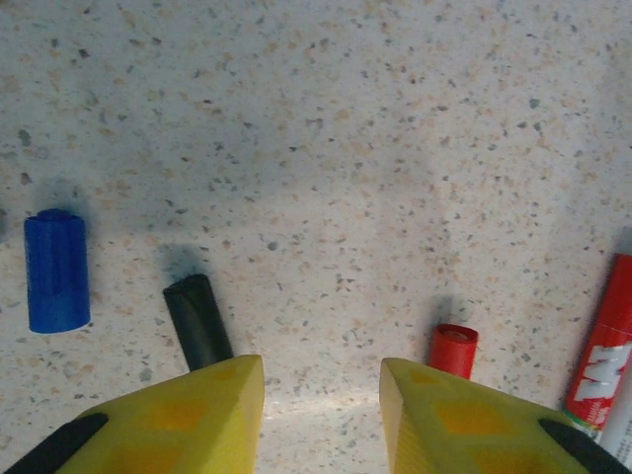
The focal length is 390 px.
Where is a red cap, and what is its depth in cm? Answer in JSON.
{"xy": [452, 350], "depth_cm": 14.0}
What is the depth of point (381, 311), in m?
0.146
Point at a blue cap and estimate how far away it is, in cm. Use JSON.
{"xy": [55, 232], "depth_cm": 10.9}
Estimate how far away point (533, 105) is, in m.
0.142
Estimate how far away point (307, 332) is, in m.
0.142
